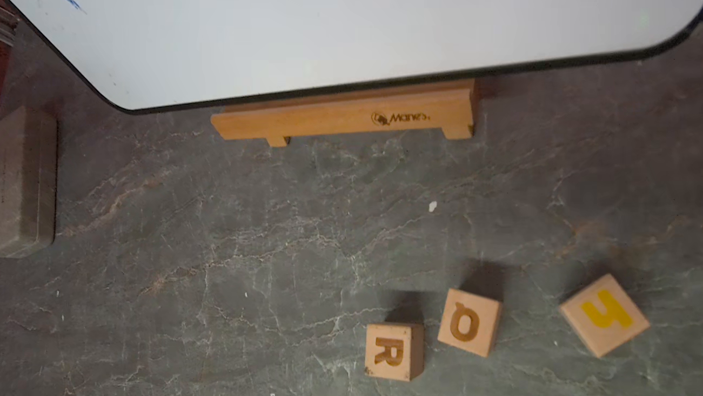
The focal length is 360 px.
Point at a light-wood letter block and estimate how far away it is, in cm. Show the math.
Position in the image: (607, 321)
Edges: (578, 335), (629, 298)
Apparent size = sqrt((629 - 578)^2 + (335 - 298)^2) = 63 px
Actual size: about 3.0 cm
Depth = focal length * actual size / apparent size = 360 * 3.0 / 63 = 17.1 cm
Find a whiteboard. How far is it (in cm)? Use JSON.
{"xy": [186, 12], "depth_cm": 22.6}
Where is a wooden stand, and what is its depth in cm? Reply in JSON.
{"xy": [427, 105], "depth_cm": 20.9}
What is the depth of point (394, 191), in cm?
27.2
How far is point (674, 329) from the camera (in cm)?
19.7
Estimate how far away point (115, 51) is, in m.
0.268
